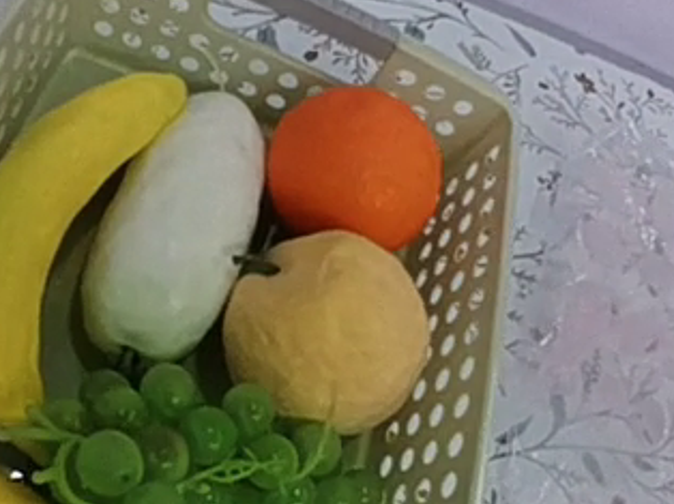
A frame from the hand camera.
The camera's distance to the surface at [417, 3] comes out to 457 mm.
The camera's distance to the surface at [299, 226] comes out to 297 mm.
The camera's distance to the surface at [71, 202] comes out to 230 mm.
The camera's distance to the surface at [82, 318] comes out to 255 mm.
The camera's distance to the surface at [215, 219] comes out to 264 mm.
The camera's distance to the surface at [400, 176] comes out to 286 mm.
